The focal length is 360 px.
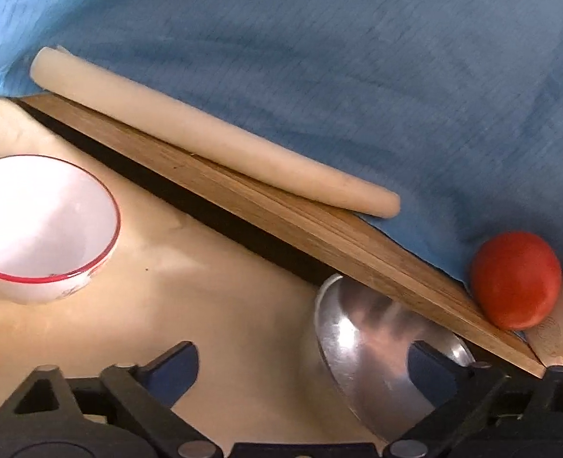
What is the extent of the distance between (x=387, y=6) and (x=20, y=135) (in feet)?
0.741

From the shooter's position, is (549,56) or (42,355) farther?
(549,56)

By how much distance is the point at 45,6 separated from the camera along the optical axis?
4.91 inches

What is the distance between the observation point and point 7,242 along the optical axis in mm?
151

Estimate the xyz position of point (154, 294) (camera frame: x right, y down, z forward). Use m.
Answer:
(-0.068, 0.034, 0.182)

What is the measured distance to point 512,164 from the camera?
21.2 cm

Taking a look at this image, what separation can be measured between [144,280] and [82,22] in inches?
5.82

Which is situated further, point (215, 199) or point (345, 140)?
point (345, 140)

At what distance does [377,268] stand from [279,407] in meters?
0.093

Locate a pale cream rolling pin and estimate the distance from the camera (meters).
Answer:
(202, 138), 0.177 meters

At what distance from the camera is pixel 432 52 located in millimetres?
193

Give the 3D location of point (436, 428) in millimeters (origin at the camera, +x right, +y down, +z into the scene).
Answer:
(32, 41, 62)

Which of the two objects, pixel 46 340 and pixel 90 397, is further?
pixel 46 340

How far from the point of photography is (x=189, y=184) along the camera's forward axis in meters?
0.183

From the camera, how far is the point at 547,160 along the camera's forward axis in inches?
7.79

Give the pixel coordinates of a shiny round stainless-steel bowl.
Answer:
[362, 351]

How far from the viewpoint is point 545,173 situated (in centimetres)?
20.1

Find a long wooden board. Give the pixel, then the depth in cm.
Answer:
(280, 221), 19.0 cm

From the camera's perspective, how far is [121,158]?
7.50 inches

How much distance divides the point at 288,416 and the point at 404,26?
22.9 centimetres
